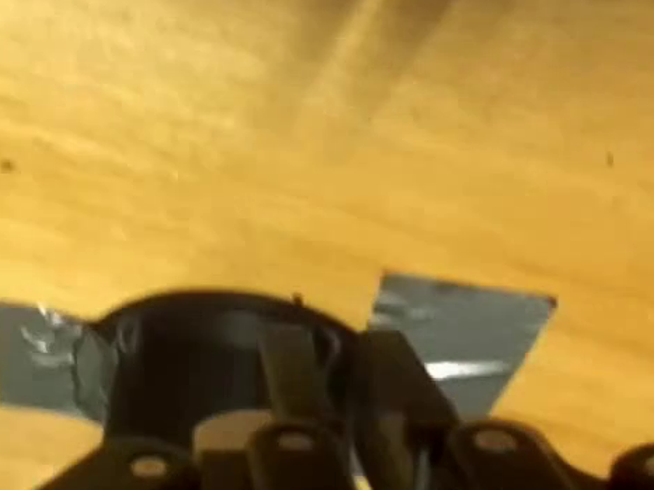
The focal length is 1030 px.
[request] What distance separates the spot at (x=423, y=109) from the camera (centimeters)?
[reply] In this image, the depth of the spot at (x=423, y=109) is roughly 24.3 centimeters.
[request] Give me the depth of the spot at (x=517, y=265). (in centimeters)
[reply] Looking through the camera, the spot at (x=517, y=265) is about 28.8 centimeters away.
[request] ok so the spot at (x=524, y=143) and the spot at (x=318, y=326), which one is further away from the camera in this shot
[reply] Looking at the spot at (x=524, y=143) and the spot at (x=318, y=326), the one further back is the spot at (x=318, y=326).
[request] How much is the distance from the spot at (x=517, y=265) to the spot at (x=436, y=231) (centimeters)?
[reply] The direct distance between the spot at (x=517, y=265) and the spot at (x=436, y=231) works out to 2.6 centimeters.
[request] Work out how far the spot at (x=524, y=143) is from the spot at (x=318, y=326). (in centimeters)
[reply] Taking depth into account, the spot at (x=524, y=143) and the spot at (x=318, y=326) are 9.0 centimeters apart.
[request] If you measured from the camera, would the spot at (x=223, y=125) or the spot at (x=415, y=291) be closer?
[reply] Looking at the spot at (x=223, y=125) and the spot at (x=415, y=291), the camera sits closer to the spot at (x=223, y=125).
